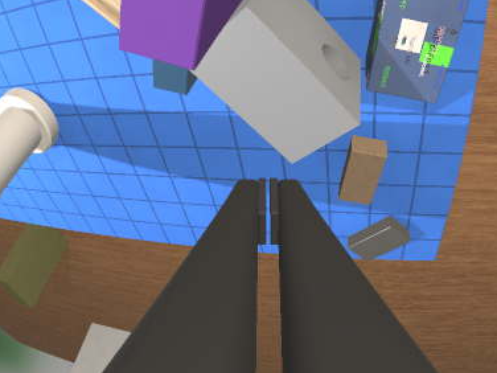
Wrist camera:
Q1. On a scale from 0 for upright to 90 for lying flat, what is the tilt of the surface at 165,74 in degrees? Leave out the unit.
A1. 90

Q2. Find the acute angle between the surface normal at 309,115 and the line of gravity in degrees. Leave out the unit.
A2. 0

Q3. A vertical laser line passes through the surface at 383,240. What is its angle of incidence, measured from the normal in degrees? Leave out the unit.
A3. 1

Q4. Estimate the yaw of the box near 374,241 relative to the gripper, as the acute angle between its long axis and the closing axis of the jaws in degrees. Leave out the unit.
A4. 50

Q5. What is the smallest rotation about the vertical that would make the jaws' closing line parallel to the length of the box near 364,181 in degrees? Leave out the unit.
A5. 86

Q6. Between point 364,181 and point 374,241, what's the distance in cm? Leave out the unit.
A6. 10

